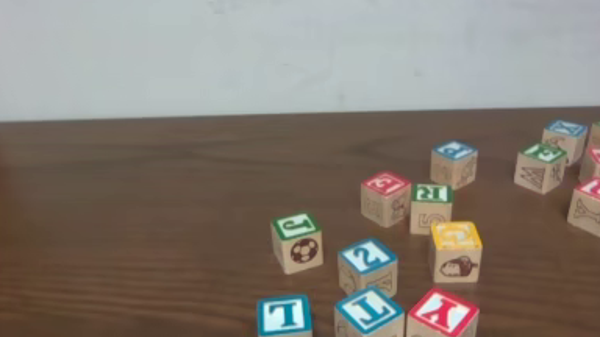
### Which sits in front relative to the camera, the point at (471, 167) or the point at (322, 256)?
the point at (322, 256)

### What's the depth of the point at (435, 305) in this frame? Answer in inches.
11 inches

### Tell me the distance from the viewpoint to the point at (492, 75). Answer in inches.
23 inches

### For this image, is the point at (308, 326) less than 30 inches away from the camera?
yep

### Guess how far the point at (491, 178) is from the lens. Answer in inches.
18 inches

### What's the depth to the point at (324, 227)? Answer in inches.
16 inches

